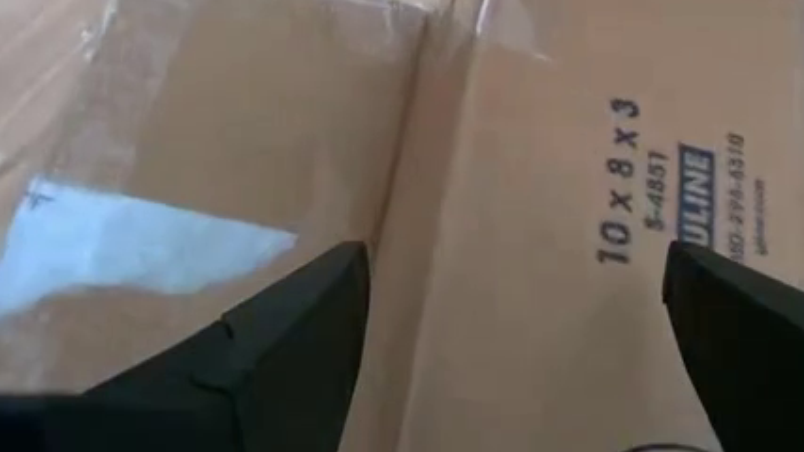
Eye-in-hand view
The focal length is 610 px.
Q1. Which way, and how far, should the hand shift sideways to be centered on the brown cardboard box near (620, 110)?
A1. For the brown cardboard box near (620, 110): 0.9 inches to the right.

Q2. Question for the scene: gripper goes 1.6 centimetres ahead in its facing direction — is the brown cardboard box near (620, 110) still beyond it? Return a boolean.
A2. true

